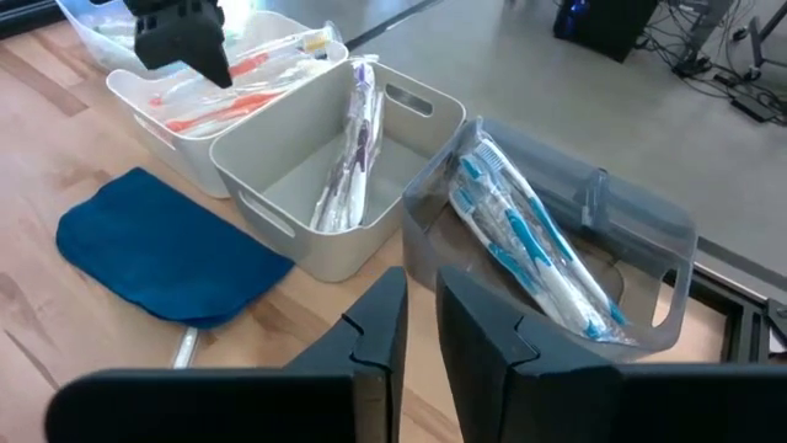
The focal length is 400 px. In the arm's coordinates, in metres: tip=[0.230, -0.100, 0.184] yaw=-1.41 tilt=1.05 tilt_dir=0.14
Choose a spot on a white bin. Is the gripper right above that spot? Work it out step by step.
White bin: at (274, 158)
Where the gripper would land: (398, 436)
Gap right in the picture ≈ -0.115 m
Gap up in the picture ≈ 0.224 m
Picture right, in the arm's axes = (cos(yaw), sin(yaw)) = (cos(-1.41), sin(-1.41)) = (0.160, -0.987)
Picture up, in the arm's axes = (-sin(yaw), cos(yaw)) = (0.987, 0.160)
Move = gap right * picture right + gap up * picture up = -0.115 * (0.160, -0.987) + 0.224 * (0.987, 0.160) = (0.203, 0.149) m
Target = tip + move = (0.230, -0.100) + (0.203, 0.149) = (0.433, 0.049) m
Distance to move = sqrt(0.203^2 + 0.149^2) = 0.252 m
Lined up (within 0.02 m)? 0.252 >= 0.02, so no
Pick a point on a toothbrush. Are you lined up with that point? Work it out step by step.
Toothbrush: at (487, 151)
Where the gripper would land: (398, 436)
Gap right in the picture ≈ 0.076 m
Gap up in the picture ≈ 0.207 m
Picture right, in the arm's axes = (cos(yaw), sin(yaw)) = (cos(-1.41), sin(-1.41)) = (0.160, -0.987)
Picture up, in the arm's axes = (-sin(yaw), cos(yaw)) = (0.987, 0.160)
Move = gap right * picture right + gap up * picture up = 0.076 * (0.160, -0.987) + 0.207 * (0.987, 0.160) = (0.216, -0.042) m
Target = tip + move = (0.230, -0.100) + (0.216, -0.042) = (0.446, -0.142) m
Distance to move = sqrt(0.216^2 + (-0.042)^2) = 0.220 m
Lined up (within 0.02 m)? 0.220 >= 0.02, so no
